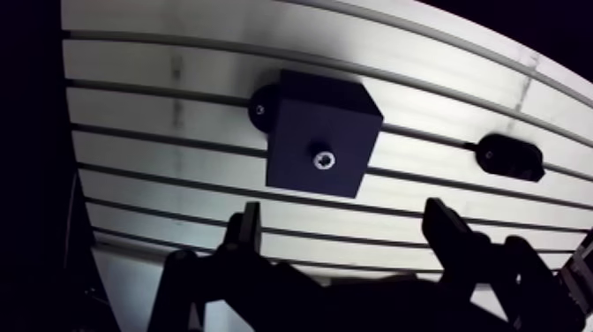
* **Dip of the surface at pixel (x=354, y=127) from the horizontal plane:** 1 deg
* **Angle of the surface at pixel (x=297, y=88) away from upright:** 0 deg
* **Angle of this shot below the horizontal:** 57 deg
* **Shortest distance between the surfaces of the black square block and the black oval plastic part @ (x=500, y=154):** 5.9 inches
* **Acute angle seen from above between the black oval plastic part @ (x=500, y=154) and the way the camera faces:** 88 deg
